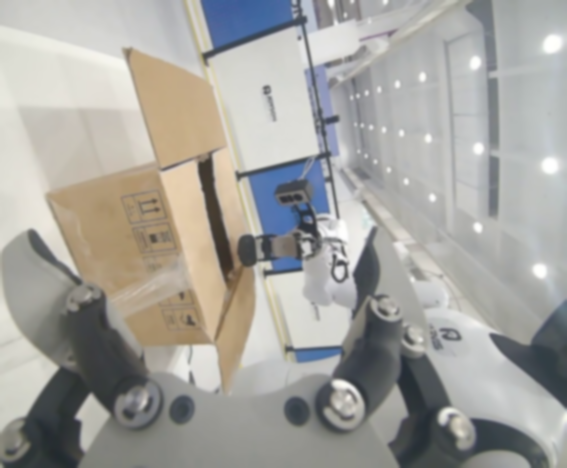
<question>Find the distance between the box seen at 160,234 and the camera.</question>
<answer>roughly 0.9 ft</answer>
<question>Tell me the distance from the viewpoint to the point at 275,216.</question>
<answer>roughly 11.6 ft</answer>
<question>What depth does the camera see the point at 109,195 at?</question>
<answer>roughly 0.9 ft</answer>
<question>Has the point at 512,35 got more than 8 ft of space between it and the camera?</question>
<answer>yes</answer>
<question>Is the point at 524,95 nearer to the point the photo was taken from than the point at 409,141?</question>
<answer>yes</answer>
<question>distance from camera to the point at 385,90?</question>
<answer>roughly 23.7 ft</answer>
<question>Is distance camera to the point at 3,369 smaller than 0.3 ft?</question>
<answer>no</answer>
